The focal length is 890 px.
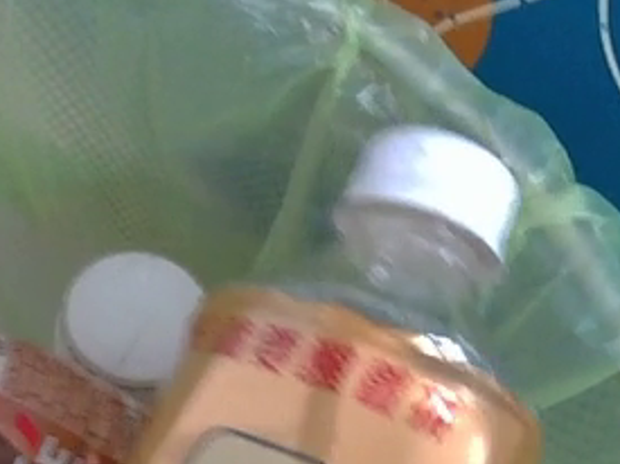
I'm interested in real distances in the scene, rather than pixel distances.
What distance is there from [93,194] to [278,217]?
0.052 m

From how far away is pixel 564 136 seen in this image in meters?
0.215

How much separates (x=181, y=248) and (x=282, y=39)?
3.04 inches

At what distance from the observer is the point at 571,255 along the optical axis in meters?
0.172

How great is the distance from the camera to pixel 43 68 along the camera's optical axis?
216mm

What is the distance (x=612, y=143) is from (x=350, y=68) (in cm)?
6.2

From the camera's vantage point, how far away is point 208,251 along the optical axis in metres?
0.253

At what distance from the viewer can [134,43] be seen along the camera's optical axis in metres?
0.216

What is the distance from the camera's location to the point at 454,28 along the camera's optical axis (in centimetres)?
21.8

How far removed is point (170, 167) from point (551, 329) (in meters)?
0.111

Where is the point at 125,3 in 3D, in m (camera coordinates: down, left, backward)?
(-0.053, 0.043, -0.208)

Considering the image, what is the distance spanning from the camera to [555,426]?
17.5cm

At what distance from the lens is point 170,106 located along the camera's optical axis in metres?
0.227

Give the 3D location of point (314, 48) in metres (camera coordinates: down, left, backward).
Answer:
(-0.040, -0.001, -0.199)

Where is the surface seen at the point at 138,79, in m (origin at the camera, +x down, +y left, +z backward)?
(-0.038, 0.043, -0.223)

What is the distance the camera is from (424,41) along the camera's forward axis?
18.5cm

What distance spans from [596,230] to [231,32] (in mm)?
92
